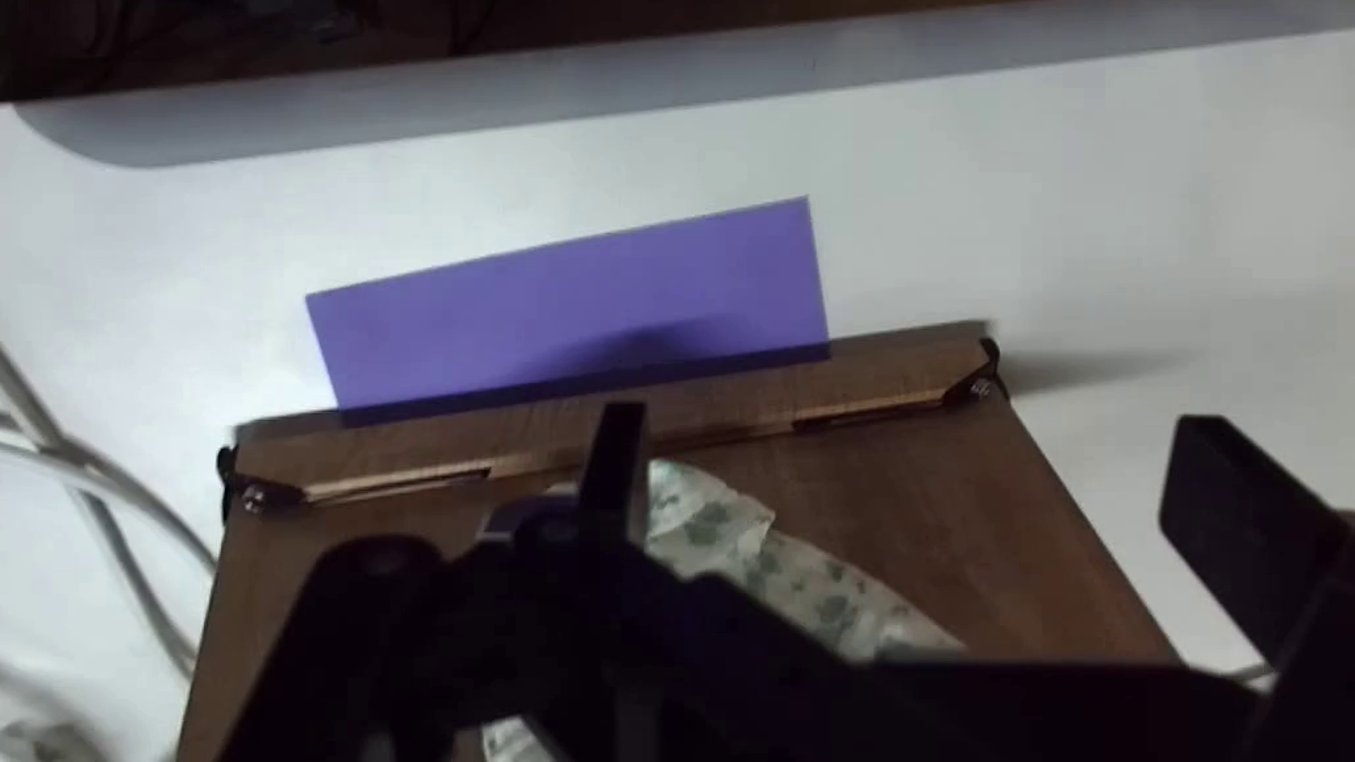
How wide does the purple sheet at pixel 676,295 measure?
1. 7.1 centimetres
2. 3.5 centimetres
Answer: 1
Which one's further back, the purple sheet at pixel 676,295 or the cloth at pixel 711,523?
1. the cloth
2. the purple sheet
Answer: 2
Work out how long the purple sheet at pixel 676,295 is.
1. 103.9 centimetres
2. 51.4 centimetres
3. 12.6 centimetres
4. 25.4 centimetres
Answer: 4
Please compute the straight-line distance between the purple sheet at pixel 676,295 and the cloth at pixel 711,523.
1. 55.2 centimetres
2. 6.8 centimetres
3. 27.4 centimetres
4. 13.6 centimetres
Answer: 4
